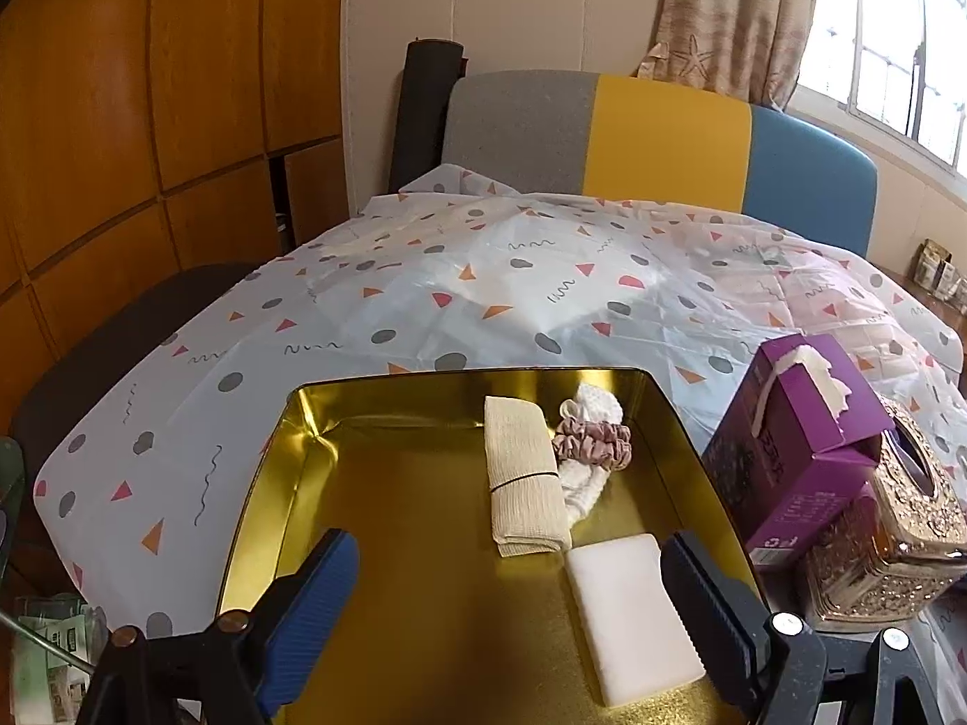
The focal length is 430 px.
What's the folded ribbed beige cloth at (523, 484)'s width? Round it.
4 cm.
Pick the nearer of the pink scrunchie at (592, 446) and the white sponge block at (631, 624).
The white sponge block.
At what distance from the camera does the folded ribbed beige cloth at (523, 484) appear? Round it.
25 cm.
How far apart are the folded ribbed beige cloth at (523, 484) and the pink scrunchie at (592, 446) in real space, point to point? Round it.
6 cm.
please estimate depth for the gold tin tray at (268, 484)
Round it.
24 cm.
